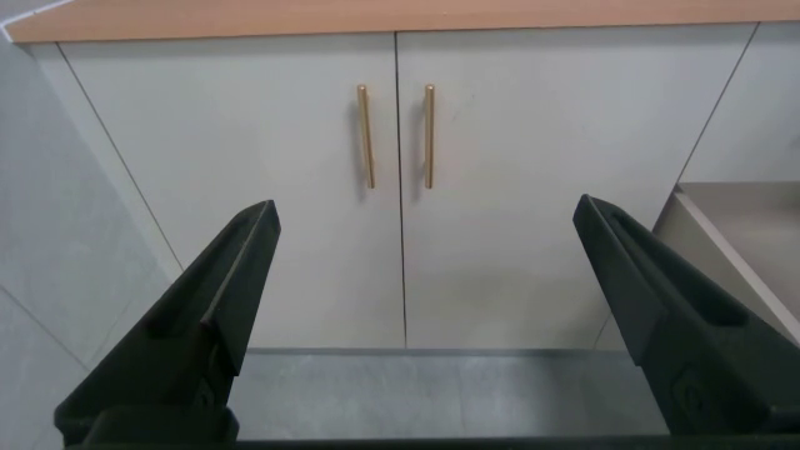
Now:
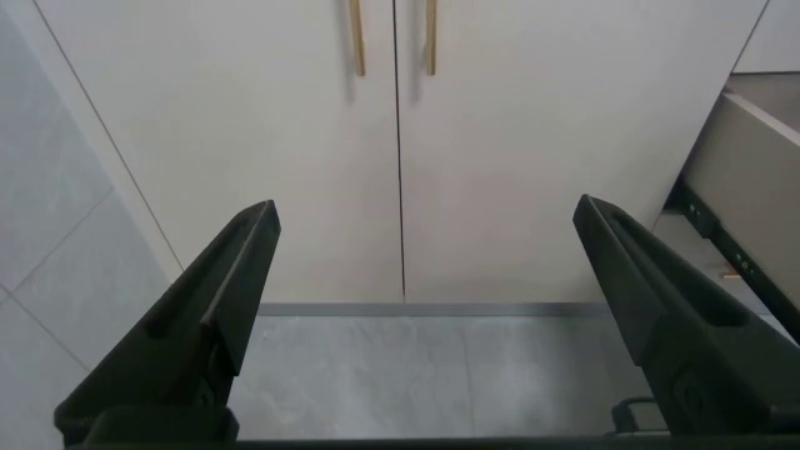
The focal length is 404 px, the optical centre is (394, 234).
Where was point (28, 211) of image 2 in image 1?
[93, 296]
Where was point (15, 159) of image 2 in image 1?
[85, 255]
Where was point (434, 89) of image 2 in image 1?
[432, 197]
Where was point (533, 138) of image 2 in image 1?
[516, 227]
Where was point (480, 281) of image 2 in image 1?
[473, 332]
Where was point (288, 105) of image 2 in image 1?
[308, 203]
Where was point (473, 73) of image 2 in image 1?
[464, 181]
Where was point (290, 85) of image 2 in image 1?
[311, 189]
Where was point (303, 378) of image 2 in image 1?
[316, 414]
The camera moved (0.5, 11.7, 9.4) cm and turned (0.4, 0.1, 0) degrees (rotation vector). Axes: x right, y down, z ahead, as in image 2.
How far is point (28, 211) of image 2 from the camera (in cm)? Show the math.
Match in image 1: (93, 296)
Lens distortion: small
Without the rotation = (93, 296) rotated by (-0.4, -0.1, 0) degrees = (92, 299)
Parallax in y = 299 − 211 = 88 px
Pixels from centre = 299 − 234 = 65 px
Depth = (focal length × move down − pixels from centre × move ahead) / parallax = (404 × 11.7 − 65 × 9.4) / 88 = (4726.8 − 611) / 88 = 4115.8 / 88 = 46.8 cm
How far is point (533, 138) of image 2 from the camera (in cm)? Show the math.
Match in image 1: (516, 227)
Lens distortion: small
Without the rotation = (516, 227) rotated by (-0.4, -0.1, 0) degrees = (515, 230)
Parallax in y = 230 − 138 = 92 px
Pixels from centre = 230 − 234 = -4 px
Depth = (focal length × move down − pixels from centre × move ahead) / parallax = (404 × 11.7 − (-4) × 9.4) / 92 = (4726.8 − (-37.6)) / 92 = 4764.4 / 92 = 51.8 cm
